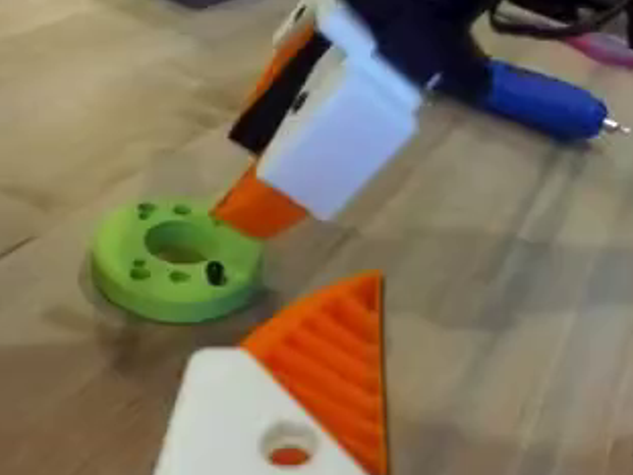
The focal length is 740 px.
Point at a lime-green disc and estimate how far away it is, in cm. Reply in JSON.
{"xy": [176, 264], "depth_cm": 38.2}
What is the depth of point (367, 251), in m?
0.465
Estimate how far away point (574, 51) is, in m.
0.869
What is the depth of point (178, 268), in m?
0.381
